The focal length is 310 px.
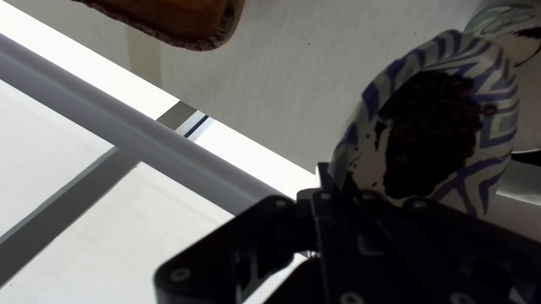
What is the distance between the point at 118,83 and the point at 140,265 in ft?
1.172

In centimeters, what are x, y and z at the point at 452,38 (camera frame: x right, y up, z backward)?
(7.8, 5.0, -13.6)

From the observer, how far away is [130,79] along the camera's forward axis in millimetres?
598

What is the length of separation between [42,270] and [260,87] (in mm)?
364

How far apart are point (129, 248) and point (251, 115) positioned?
0.262 m

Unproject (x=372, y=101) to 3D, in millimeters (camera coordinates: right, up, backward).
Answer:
(42, 22, -131)

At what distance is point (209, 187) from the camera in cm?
55.0

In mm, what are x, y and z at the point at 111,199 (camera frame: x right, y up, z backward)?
(-250, -73, -481)

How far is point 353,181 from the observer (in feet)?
0.473

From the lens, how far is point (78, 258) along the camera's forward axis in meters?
0.417

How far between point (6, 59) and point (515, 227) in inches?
34.14

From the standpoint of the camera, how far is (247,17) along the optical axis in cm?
36.0

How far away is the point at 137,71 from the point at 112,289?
321 millimetres

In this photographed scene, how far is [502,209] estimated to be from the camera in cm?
37.7

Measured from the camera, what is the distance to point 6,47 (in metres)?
0.598

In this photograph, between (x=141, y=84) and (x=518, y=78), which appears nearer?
(x=518, y=78)

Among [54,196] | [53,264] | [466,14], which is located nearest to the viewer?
[466,14]

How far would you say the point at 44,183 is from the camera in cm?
46.5

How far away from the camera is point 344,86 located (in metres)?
0.365

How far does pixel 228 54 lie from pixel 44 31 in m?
0.440

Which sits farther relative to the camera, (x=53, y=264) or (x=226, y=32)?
(x=53, y=264)

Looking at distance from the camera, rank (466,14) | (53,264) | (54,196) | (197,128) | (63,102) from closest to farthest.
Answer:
(466,14), (53,264), (54,196), (63,102), (197,128)

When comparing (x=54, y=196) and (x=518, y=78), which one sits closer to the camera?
(x=518, y=78)
